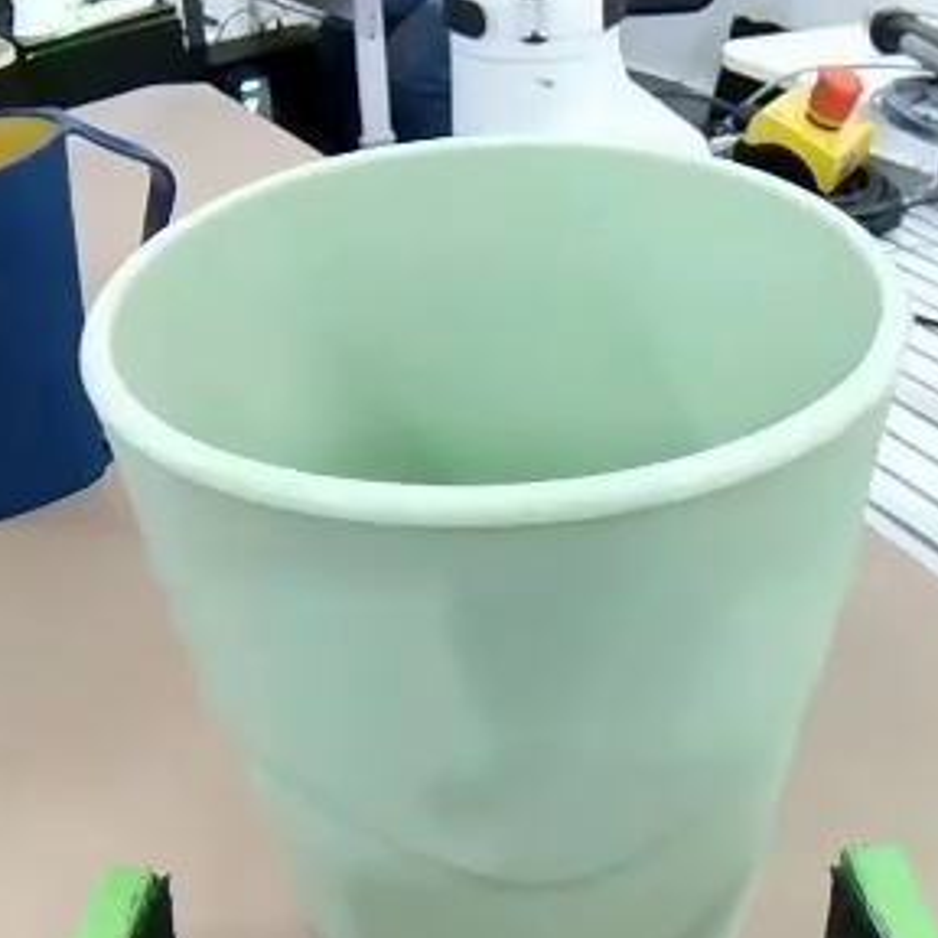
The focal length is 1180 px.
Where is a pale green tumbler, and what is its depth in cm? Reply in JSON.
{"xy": [493, 428], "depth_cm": 17.8}
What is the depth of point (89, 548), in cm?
35.0
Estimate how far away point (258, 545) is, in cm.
9.7
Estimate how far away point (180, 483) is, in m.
0.097
